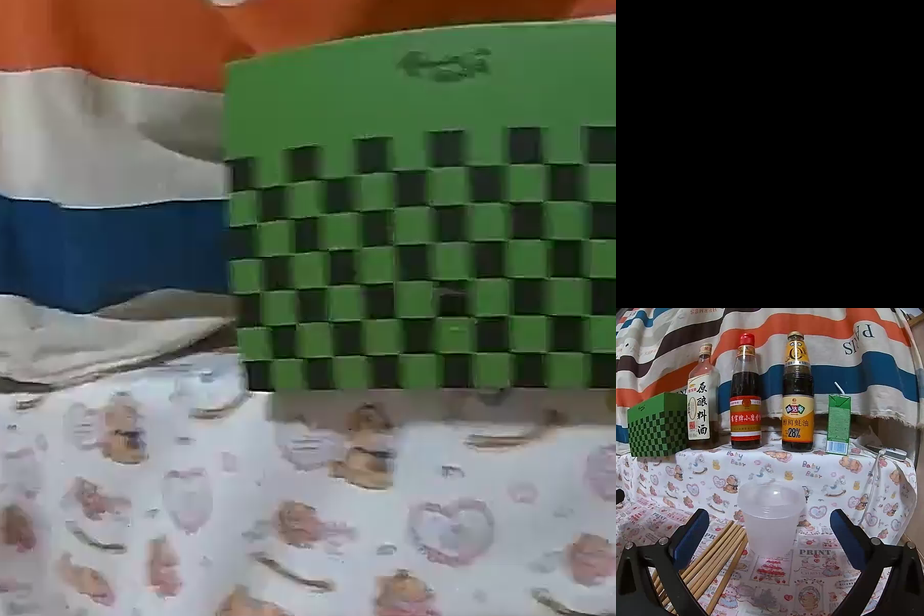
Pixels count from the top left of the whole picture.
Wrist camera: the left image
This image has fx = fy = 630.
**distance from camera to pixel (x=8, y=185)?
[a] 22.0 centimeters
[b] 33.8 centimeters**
[b]

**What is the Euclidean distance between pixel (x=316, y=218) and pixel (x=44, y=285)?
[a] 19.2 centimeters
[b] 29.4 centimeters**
[a]

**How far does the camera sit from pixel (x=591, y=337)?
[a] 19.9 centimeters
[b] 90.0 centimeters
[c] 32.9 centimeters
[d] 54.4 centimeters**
[a]

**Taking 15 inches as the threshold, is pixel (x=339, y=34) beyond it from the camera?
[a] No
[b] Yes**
[a]

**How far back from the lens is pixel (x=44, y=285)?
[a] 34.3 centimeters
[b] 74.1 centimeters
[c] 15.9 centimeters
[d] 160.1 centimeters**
[a]

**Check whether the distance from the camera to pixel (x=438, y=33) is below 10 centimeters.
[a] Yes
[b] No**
[b]

